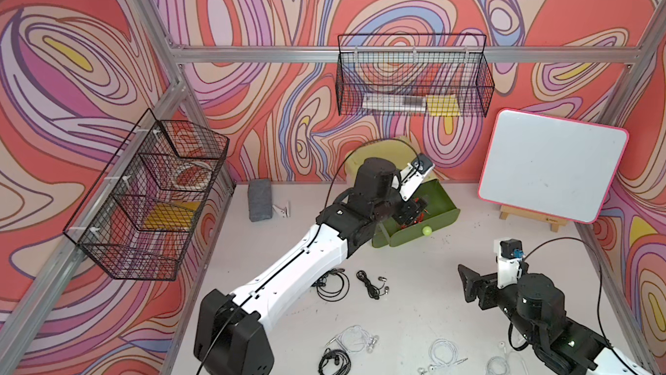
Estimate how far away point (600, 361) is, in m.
0.533
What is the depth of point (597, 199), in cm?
102.6
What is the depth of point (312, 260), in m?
0.521
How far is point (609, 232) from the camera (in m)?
1.073
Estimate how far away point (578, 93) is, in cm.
101.7
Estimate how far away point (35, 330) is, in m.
0.540
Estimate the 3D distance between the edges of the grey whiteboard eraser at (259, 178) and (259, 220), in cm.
15.5
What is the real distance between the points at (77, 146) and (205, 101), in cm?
42.5
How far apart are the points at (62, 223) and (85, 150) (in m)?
0.156
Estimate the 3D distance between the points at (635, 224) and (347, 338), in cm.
81.2
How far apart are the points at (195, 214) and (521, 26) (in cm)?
87.7
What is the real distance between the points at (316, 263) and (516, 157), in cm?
73.2
